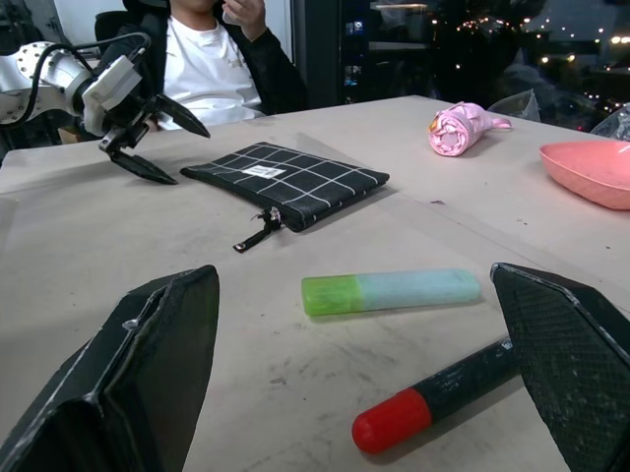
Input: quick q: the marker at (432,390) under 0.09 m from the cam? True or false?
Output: False.
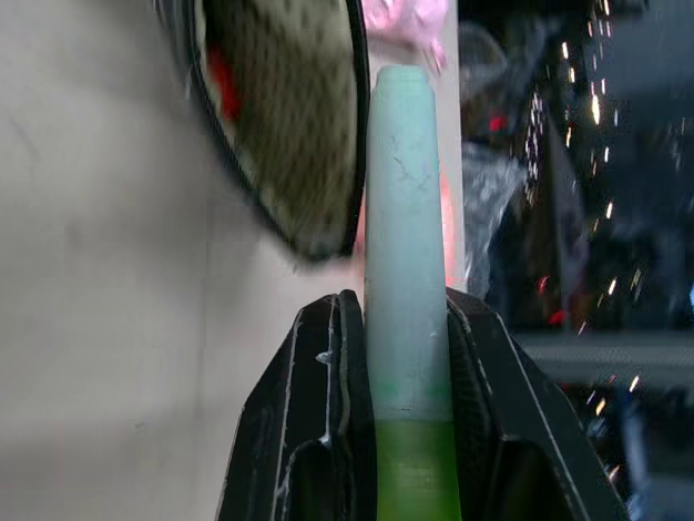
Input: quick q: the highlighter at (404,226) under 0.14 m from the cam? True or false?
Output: True.
